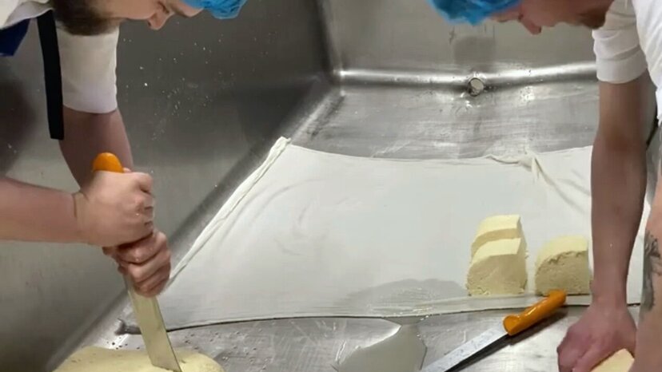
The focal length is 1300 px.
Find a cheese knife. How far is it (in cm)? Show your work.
Pixel: (145, 303)
Edge pixels: (101, 153), (165, 369)
Apparent size = sqrt((165 - 101)**2 + (369 - 153)**2) = 225 px
Physical size ~ 29.3 cm
Depth = focal length * physical size / apparent size = 1300 * 29.3 / 225 = 169.3 cm
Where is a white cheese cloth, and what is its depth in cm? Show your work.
Pixel: (372, 235)
Edge pixels: (176, 271), (648, 207)
Apparent size = sqrt((648 - 176)**2 + (271 - 207)**2) = 476 px
Physical size ~ 77.0 cm
Depth = focal length * physical size / apparent size = 1300 * 77.0 / 476 = 210.3 cm
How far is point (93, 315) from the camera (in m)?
1.934
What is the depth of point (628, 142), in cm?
165.5
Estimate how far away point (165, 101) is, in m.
2.114
